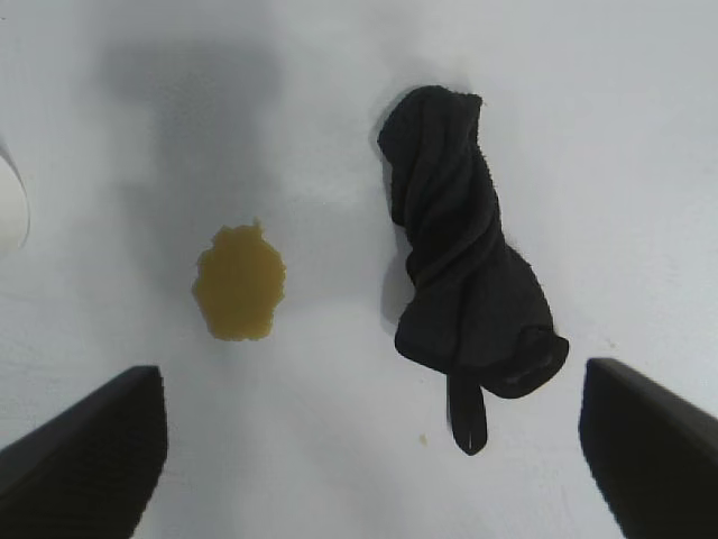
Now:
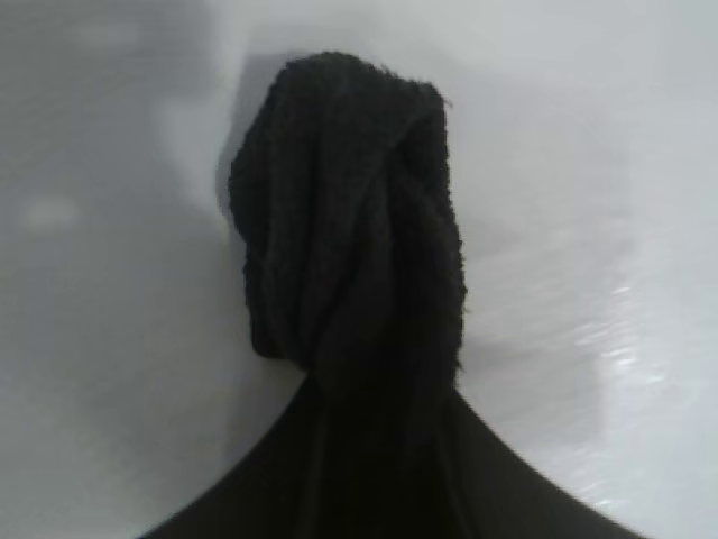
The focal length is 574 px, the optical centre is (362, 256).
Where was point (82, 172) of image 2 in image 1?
[155, 206]
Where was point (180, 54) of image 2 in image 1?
[184, 150]
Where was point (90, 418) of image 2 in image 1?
[173, 307]
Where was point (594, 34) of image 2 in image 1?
[348, 106]
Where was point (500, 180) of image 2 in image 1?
[321, 177]
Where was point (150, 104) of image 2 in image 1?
[176, 173]
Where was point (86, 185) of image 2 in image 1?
[157, 211]
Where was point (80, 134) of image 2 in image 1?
[152, 191]
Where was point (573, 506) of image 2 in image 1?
on the gripper
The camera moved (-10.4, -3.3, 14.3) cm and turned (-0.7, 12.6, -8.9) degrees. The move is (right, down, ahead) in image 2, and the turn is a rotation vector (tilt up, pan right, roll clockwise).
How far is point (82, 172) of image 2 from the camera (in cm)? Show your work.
Match in image 1: (155, 206)
Lens distortion: small
Without the rotation = (155, 206) rotated by (0.7, -12.6, 8.9) degrees = (10, 147)
Parallax in x = 10 − 82 = -72 px
Pixels from centre = 10 − 362 = -352 px
Depth = (focal length × move right − pixels from centre × move ahead) / parallax = (574 × (-10.4) − (-352) × 14.3) / (-72) = (-5969.6 − (-5033.6)) / (-72) = -936 / (-72) = 13.0 cm
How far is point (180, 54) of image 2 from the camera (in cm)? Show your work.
Match in image 1: (184, 150)
Lens distortion: small
Without the rotation = (184, 150) rotated by (0.7, -12.6, 8.9) degrees = (55, 93)
Parallax in x = 55 − 180 = -125 px
Pixels from centre = 55 − 362 = -307 px
Depth = (focal length × move right − pixels from centre × move ahead) / parallax = (574 × (-10.4) − (-307) × 14.3) / (-125) = (-5969.6 − (-4390.1)) / (-125) = -1579.5 / (-125) = 12.6 cm
